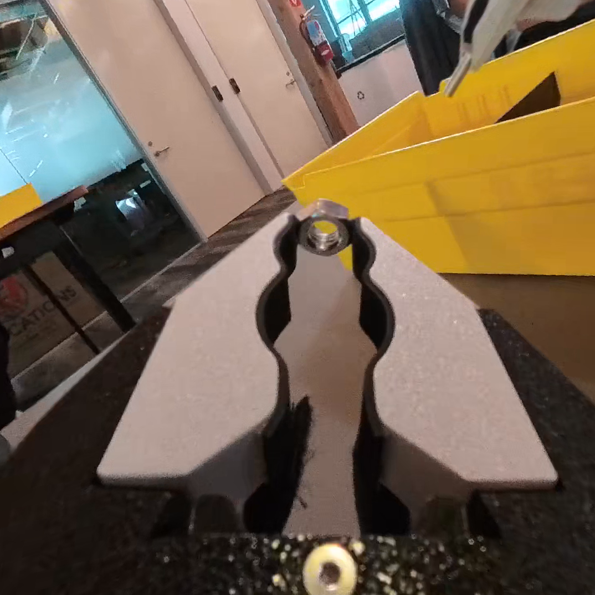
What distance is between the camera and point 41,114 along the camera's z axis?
138.89 inches

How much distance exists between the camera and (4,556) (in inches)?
2.34

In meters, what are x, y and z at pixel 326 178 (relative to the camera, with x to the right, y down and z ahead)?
(0.022, -0.091, 0.327)

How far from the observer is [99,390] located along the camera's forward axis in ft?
0.26

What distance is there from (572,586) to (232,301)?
72mm

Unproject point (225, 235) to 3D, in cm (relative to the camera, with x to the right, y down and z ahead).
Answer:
(-64.5, -59.5, 413.0)

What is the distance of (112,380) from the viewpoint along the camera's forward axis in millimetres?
81

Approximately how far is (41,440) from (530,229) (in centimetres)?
24.7

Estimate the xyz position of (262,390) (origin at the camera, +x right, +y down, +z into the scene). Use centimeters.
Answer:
(-0.6, 1.5, 7.8)

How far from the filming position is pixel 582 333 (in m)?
0.21

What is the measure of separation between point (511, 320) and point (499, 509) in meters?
0.21

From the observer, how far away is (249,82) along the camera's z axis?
182.21 inches

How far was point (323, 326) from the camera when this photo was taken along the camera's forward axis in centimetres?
35.5

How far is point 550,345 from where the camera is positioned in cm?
21.9

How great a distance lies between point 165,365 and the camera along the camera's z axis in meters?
0.08
